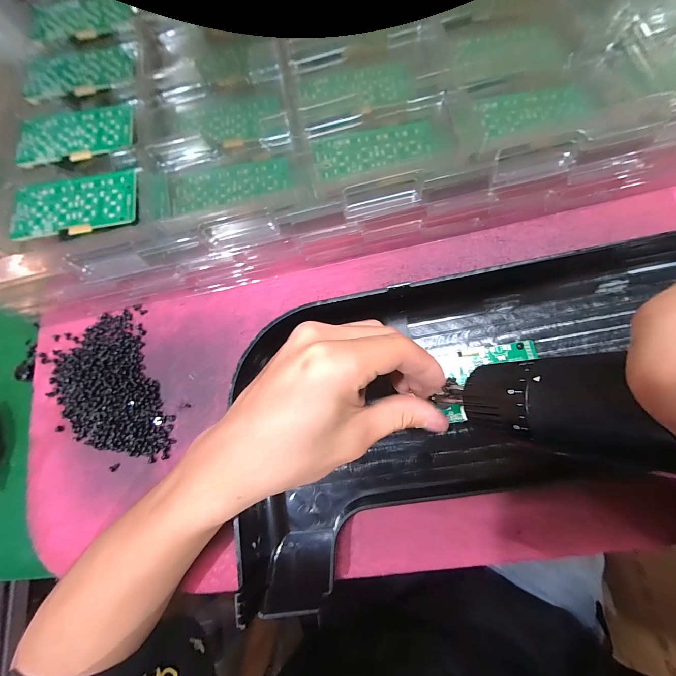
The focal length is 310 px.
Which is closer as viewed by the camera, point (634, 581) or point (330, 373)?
point (330, 373)

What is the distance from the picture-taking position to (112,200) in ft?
0.765

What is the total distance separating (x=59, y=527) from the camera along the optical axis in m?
0.243

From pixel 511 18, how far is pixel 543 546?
0.404 m

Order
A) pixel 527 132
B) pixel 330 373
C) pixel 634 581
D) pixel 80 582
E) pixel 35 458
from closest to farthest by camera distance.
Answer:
pixel 330 373
pixel 80 582
pixel 527 132
pixel 35 458
pixel 634 581

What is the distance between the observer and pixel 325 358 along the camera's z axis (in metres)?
0.129

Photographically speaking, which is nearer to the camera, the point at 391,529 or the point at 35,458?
the point at 391,529

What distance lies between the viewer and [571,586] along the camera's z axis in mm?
357

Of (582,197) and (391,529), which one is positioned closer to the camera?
(391,529)

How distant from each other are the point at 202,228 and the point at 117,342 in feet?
0.450

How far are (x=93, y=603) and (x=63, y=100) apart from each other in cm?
37.3

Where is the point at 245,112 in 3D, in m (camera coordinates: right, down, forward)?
(-0.081, -0.198, 0.269)

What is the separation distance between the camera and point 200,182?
25.1 centimetres

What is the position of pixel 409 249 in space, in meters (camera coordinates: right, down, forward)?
(0.060, -0.074, 0.258)

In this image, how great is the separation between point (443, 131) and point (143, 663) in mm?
442

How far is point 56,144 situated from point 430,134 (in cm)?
30.0

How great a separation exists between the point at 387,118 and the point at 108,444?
347 mm

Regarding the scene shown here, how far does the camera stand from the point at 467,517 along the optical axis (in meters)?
0.211

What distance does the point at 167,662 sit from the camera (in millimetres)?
218

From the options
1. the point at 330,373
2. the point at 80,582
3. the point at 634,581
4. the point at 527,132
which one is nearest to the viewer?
the point at 330,373

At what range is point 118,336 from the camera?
0.268 meters

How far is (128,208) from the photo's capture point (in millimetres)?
233

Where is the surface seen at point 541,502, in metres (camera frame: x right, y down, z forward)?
(0.133, 0.107, 0.200)
